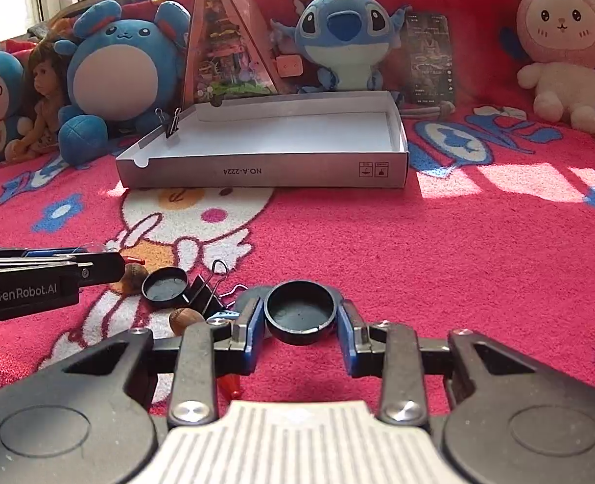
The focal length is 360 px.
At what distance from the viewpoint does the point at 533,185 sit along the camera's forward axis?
1.005 ft

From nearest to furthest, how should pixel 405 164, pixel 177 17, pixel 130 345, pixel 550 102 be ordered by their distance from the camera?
pixel 130 345
pixel 405 164
pixel 550 102
pixel 177 17

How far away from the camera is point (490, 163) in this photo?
34.5 centimetres

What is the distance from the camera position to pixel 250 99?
51.8 centimetres

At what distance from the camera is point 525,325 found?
18.0 centimetres

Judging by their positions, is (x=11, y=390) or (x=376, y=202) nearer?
(x=11, y=390)

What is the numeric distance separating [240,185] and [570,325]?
0.299 m

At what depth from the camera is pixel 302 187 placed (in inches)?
13.35

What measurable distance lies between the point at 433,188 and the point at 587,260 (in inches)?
6.17

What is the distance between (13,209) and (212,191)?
11.38 inches

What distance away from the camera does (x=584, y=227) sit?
0.240 m

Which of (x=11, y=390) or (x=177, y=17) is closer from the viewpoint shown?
(x=11, y=390)

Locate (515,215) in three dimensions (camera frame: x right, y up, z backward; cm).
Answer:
(18.3, 2.0, -26.7)

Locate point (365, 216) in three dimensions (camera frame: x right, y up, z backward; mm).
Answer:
(55, 20, -293)

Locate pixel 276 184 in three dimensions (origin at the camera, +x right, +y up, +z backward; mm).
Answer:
(-20, 54, -339)

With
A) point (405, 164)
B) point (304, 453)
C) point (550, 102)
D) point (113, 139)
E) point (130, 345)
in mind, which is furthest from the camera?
point (113, 139)

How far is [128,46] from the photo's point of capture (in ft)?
1.530

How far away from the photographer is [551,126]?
15.89 inches

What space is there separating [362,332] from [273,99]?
0.472 meters

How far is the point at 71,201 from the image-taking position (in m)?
0.367

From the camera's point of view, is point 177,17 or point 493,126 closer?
point 493,126

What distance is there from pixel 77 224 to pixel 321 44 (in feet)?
1.288

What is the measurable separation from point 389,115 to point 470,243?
264mm
